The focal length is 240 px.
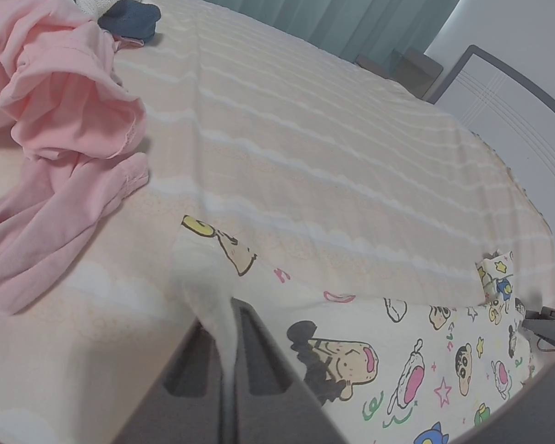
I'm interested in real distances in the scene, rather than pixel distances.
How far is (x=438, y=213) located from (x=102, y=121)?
43.2cm

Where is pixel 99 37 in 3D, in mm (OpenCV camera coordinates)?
(-95, -100, 81)

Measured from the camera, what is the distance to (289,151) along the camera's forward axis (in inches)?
9.46

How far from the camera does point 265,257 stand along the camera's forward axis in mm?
154

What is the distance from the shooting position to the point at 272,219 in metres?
0.17

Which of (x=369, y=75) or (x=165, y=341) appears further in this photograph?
(x=369, y=75)

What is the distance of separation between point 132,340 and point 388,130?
0.56 metres

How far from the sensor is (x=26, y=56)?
0.162 ft

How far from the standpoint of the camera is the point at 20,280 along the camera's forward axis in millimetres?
64

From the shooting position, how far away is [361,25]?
3.479 feet

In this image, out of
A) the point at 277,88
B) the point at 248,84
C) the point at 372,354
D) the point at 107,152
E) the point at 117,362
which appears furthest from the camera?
the point at 277,88

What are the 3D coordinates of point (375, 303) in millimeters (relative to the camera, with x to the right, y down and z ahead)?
(68, 56, 160)

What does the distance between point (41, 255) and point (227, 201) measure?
0.383 ft

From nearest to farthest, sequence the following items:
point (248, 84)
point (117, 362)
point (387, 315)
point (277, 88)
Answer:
point (117, 362)
point (387, 315)
point (248, 84)
point (277, 88)

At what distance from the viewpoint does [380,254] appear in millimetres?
216

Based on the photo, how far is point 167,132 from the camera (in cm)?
16.9

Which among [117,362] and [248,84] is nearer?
[117,362]

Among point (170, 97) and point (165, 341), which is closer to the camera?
point (165, 341)

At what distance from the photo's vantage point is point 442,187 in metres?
0.44

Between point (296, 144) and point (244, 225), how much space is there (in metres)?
0.14

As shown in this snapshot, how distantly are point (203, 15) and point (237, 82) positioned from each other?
1.377 ft

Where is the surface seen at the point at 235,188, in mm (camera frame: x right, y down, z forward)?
(-31, -24, 173)

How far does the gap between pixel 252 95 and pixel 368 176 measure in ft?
0.59
